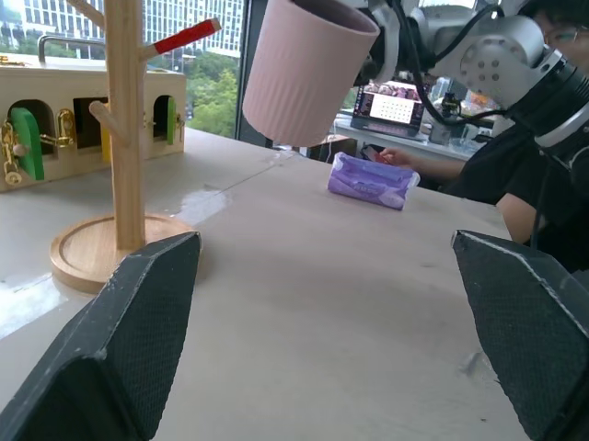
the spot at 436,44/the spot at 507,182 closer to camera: The spot at 436,44.
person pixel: 484,176
